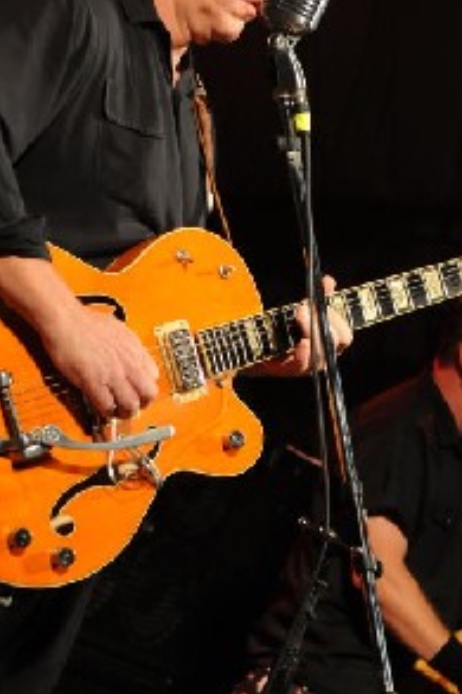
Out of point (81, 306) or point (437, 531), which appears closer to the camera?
point (81, 306)

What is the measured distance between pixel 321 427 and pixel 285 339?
1.46 feet

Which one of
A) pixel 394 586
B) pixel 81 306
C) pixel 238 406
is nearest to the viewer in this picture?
pixel 81 306

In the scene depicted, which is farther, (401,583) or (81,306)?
(401,583)

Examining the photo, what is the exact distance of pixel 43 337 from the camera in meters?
2.21

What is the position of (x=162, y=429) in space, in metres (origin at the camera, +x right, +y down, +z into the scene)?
(-0.13, 0.15, 2.45)

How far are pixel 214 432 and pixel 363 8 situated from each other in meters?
4.67

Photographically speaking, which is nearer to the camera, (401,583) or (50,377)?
(50,377)

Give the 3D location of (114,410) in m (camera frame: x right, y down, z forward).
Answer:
(-0.20, 0.11, 2.29)

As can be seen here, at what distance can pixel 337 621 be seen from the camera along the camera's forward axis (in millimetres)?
4076

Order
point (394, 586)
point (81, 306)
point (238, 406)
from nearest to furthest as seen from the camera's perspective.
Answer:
point (81, 306)
point (238, 406)
point (394, 586)

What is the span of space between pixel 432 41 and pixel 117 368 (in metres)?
5.07

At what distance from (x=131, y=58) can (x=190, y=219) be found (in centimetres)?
39

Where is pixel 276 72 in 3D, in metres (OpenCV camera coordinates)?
(0.08, -0.50, 2.44)

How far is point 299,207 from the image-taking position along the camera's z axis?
92.8 inches

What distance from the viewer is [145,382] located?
2.30m

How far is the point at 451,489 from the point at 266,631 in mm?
764

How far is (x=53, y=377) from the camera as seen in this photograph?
90.5 inches

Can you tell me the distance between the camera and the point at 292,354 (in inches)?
109

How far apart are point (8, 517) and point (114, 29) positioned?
93 centimetres

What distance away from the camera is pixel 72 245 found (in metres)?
2.45

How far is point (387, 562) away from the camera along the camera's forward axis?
408cm

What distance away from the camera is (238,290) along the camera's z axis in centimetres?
271
